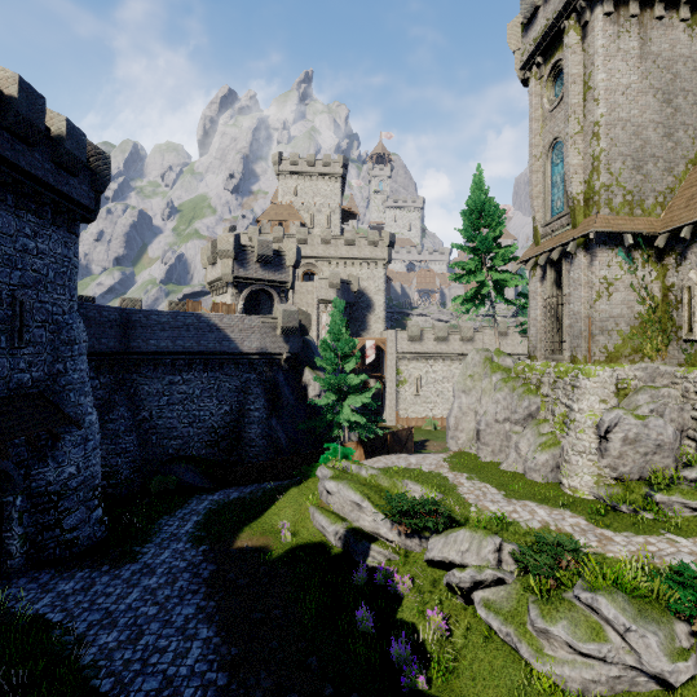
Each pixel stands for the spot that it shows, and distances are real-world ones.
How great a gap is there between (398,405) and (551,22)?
1408 inches

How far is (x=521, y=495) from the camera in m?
16.6

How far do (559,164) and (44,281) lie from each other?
23925 mm

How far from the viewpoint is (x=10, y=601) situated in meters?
13.8

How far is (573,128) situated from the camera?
1863 cm

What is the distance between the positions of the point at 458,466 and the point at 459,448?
4539 millimetres

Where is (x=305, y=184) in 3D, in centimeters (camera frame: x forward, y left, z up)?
(6451, 669, 2602)

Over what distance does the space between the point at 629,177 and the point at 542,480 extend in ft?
45.0

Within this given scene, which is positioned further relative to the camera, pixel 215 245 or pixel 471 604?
pixel 215 245

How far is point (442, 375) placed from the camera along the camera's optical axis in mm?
47460

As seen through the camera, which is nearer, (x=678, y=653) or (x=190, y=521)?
(x=678, y=653)

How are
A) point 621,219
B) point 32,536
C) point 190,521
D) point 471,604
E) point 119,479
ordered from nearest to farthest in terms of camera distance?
point 471,604 → point 32,536 → point 621,219 → point 190,521 → point 119,479

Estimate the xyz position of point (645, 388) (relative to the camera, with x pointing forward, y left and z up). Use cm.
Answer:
(1645, -1194, -158)

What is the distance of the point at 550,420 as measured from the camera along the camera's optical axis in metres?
19.7

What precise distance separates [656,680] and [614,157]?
1846 cm

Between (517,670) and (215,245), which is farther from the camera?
(215,245)

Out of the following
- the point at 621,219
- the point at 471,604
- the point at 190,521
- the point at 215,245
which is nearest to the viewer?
the point at 471,604

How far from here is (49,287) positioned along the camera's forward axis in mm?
16683

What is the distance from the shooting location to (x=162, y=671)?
10.8 meters

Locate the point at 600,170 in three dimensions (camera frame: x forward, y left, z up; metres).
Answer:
(17.63, -11.05, 7.83)

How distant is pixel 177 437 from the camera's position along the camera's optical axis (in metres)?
26.6

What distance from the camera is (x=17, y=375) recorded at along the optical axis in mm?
15145

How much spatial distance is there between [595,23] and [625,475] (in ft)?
63.6
